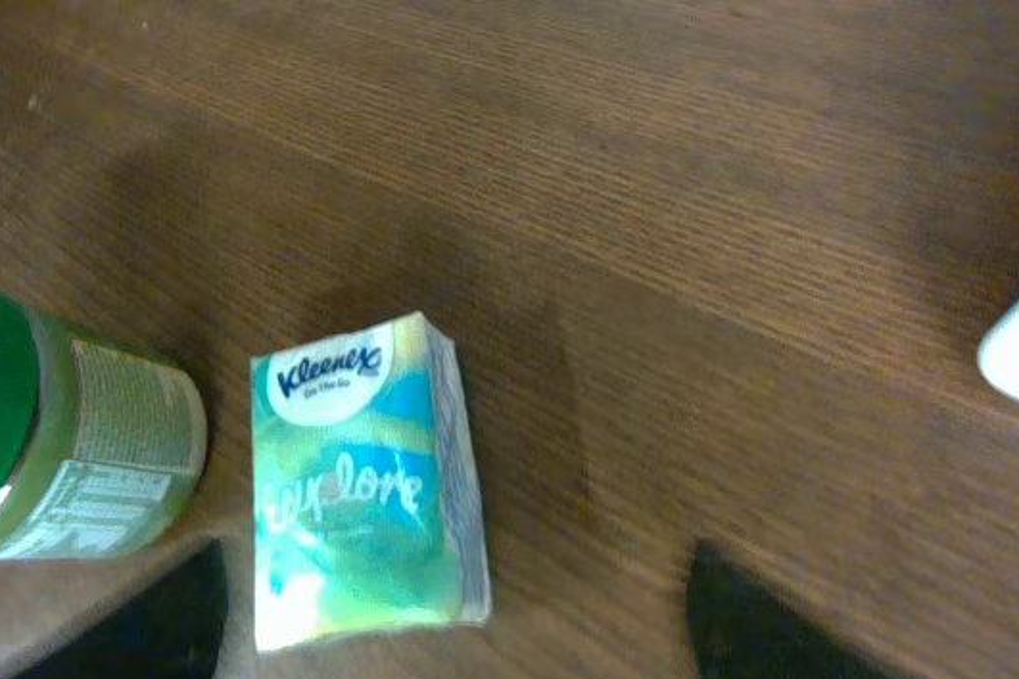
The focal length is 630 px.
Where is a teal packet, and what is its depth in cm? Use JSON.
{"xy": [371, 564], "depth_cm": 13.4}
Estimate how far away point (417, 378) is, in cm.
15.0
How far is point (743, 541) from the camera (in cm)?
14.1
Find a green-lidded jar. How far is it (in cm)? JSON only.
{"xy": [25, 432], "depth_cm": 13.9}
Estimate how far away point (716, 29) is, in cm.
18.3
